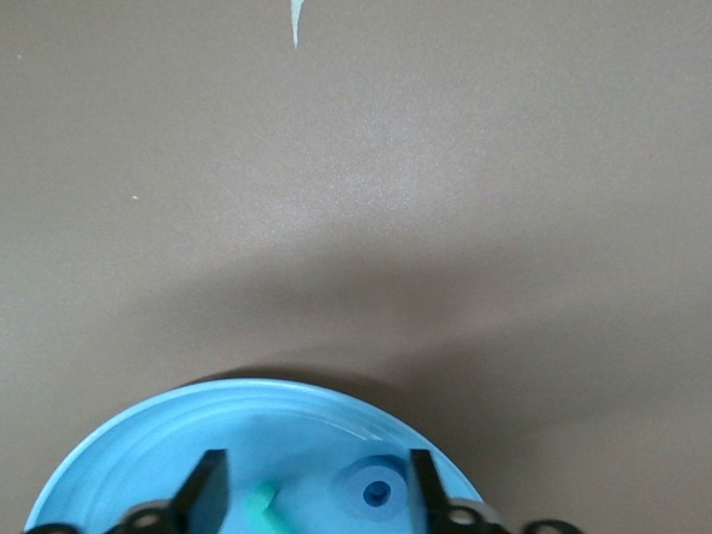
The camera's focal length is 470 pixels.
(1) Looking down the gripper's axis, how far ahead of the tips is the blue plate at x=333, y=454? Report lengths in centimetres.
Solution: Around 2.3 centimetres forward.
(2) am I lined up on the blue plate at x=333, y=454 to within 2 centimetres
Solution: yes
